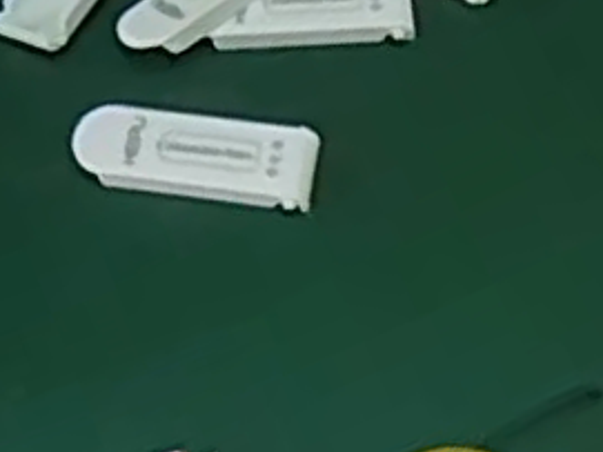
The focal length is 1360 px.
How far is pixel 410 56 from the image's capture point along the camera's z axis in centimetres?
34.4

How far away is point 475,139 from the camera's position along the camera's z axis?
1.109 ft

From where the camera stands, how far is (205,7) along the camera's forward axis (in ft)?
1.121

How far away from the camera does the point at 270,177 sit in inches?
12.61

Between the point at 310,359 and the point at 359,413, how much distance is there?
0.017m

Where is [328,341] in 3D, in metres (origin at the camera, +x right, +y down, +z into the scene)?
(0.006, 0.028, 0.332)

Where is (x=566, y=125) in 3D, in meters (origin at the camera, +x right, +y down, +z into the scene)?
(0.064, -0.024, 0.337)

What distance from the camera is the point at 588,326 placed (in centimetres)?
32.9

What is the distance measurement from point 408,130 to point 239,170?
0.046 meters

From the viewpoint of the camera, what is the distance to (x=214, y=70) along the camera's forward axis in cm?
34.0

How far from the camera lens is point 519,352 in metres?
0.331

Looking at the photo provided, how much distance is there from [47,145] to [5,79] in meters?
0.024

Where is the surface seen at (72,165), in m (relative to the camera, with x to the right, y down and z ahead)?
(-0.055, -0.015, 0.325)

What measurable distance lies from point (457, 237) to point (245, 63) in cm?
6.8

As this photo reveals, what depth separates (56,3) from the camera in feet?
1.131

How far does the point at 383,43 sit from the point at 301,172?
45mm

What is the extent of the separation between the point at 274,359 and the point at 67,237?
0.058 meters

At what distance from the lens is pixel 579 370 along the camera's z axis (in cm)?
32.8
